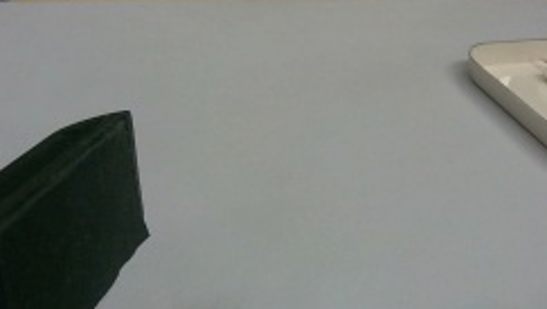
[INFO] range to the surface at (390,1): 467 mm
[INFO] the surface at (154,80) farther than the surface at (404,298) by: 123 mm
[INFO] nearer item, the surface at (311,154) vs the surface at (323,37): the surface at (311,154)
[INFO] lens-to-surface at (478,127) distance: 302 mm
